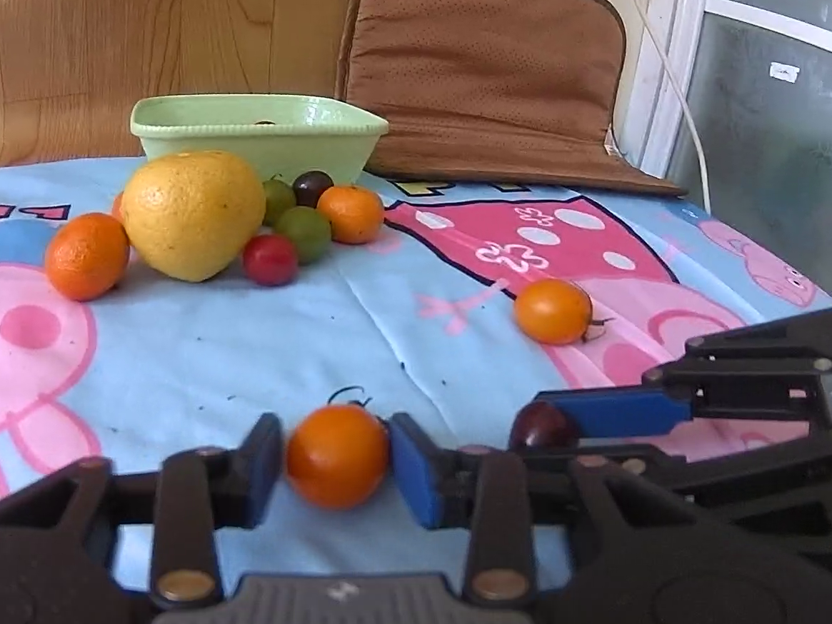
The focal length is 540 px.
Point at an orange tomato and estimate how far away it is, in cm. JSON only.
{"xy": [338, 456], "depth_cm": 13.7}
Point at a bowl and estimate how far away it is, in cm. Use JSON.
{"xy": [257, 137], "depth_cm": 30.3}
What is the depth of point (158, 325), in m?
0.213
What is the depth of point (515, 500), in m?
0.083
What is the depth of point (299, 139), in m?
0.313
